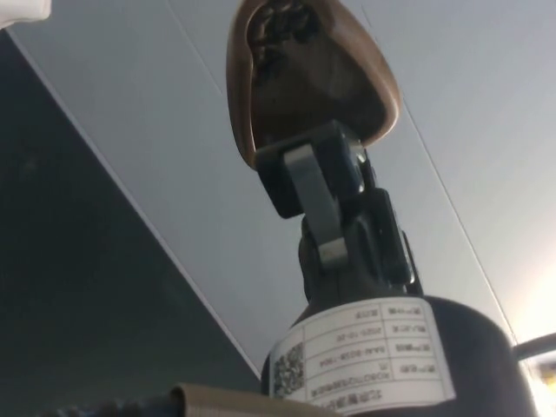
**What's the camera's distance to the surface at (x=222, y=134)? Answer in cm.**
approximately 151 centimetres

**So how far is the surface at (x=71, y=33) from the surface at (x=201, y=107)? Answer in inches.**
approximately 15 inches

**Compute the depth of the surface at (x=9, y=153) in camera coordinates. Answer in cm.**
approximately 135 centimetres

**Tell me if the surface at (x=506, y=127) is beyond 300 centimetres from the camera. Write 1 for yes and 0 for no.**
0

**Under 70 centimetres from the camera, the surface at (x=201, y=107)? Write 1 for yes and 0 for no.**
0

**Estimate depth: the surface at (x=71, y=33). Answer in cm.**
approximately 141 centimetres

